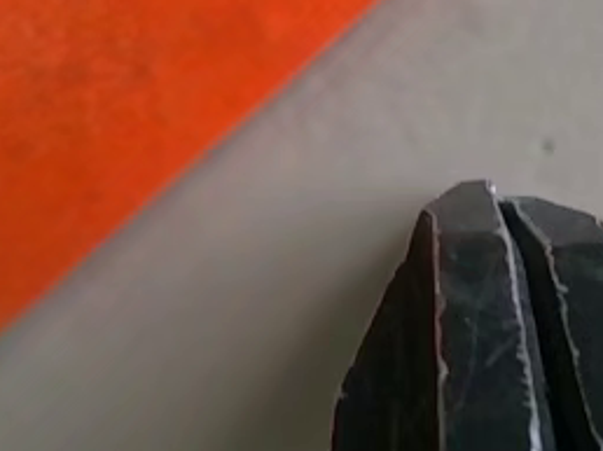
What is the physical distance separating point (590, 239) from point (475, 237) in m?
0.010

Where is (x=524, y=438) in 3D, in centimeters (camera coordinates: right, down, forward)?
(1.5, 1.4, 6.1)

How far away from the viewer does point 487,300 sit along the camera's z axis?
2.81 inches

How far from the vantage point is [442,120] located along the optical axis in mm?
109

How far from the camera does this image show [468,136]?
108 millimetres

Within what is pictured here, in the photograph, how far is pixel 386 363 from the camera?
7.1cm

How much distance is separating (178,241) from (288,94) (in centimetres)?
2.2

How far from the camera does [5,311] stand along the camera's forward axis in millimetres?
108

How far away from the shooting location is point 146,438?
10.9 centimetres

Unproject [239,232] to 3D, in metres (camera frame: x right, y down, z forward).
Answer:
(-0.007, 0.001, 0.111)

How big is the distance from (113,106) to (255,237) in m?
0.022

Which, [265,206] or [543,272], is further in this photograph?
[265,206]

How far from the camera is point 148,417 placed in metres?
0.109

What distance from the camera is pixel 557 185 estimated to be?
4.11 inches

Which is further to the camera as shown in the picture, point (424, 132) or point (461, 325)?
point (424, 132)

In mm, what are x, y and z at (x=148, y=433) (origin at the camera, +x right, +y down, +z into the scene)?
(-17, 23, 109)

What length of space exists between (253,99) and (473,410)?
58 millimetres

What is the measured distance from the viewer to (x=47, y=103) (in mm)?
109

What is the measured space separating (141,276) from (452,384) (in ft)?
0.184

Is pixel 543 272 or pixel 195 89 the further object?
pixel 195 89
